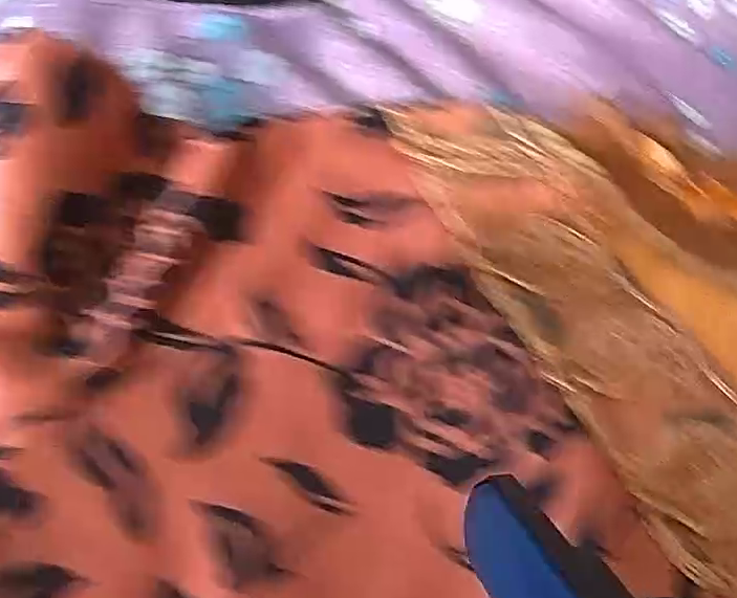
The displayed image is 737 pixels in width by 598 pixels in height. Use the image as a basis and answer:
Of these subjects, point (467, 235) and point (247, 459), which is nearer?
point (247, 459)

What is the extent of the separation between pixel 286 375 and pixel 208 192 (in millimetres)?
68

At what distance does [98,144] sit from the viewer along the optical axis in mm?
184

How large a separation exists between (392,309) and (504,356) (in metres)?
0.035

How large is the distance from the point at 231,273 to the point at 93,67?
83 mm

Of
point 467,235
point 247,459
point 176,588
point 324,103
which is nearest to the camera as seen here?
point 176,588

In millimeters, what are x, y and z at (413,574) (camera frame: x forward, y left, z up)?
(142, -13, -64)

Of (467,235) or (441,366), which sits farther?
(467,235)

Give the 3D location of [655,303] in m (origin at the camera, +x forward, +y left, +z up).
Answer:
(0.191, -0.093, -0.001)

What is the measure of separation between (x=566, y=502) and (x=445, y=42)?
21.0 centimetres

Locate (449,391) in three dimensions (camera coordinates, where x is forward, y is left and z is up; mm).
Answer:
(173, -22, -24)

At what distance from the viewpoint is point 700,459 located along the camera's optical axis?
0.165 m

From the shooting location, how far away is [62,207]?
0.560 feet

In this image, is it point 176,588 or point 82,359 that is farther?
point 82,359

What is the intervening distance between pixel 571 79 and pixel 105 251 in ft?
0.701

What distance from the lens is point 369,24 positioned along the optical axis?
0.949ft

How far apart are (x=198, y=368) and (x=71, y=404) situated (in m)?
0.036

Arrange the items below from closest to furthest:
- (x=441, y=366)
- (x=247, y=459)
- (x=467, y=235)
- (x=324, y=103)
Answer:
1. (x=247, y=459)
2. (x=441, y=366)
3. (x=467, y=235)
4. (x=324, y=103)

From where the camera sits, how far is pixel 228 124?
24.2 cm

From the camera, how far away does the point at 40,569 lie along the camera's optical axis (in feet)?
0.421

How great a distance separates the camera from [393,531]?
0.149 meters

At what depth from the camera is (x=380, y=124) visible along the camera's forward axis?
22.7 cm

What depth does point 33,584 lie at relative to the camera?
12.5 centimetres
